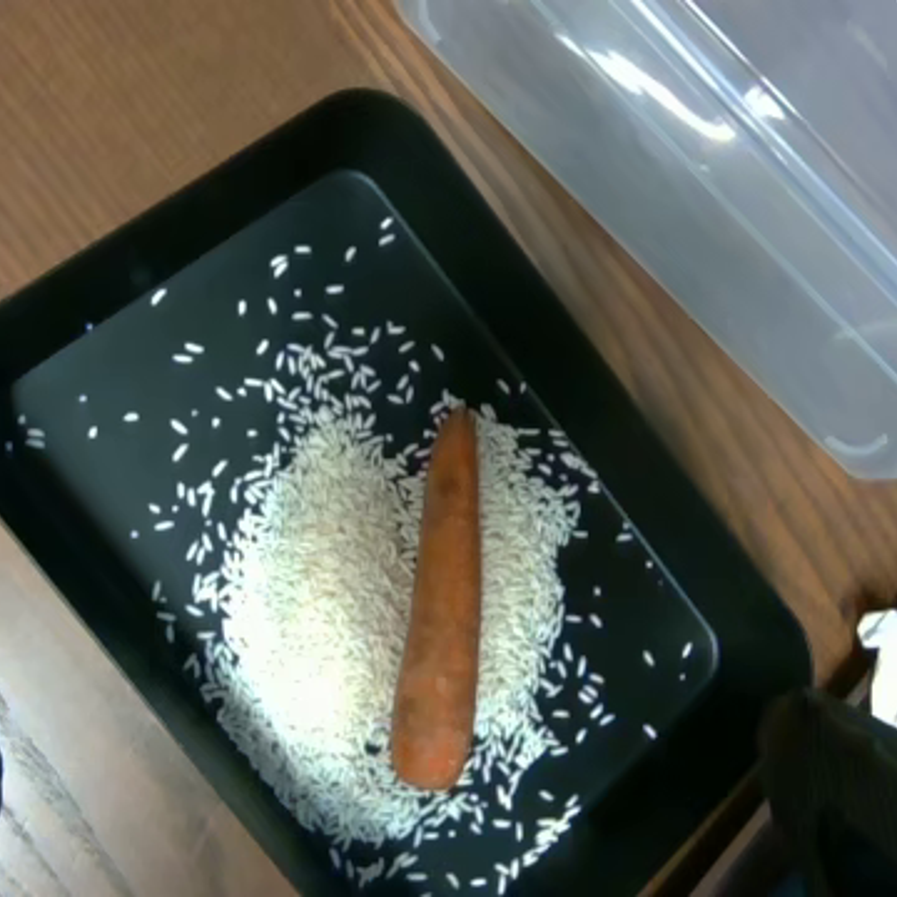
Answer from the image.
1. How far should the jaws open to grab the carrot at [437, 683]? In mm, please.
Around 22 mm across.
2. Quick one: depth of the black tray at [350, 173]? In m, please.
Maybe 0.305 m.
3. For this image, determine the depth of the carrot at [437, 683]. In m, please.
0.264 m.
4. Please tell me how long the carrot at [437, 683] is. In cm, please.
close to 12.9 cm
